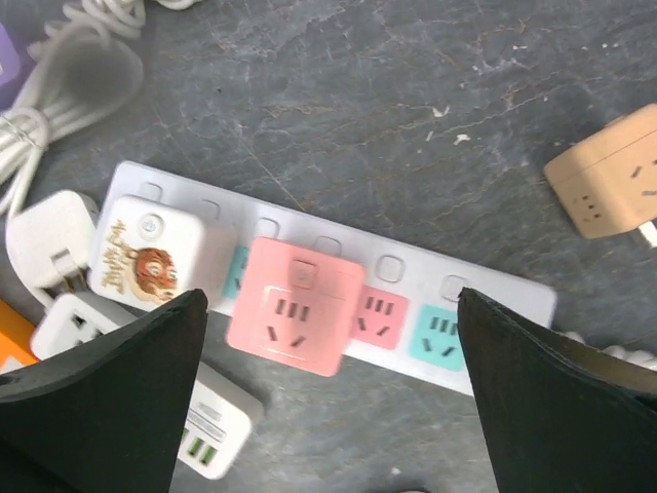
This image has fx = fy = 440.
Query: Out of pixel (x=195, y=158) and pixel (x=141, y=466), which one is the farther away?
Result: pixel (x=195, y=158)
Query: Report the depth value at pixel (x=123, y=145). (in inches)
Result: 13.2
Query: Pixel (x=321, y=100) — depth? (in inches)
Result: 12.7
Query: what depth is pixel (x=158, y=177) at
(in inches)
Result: 11.7
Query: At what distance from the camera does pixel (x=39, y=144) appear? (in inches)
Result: 12.5
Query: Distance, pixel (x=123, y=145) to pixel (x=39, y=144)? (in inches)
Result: 2.2
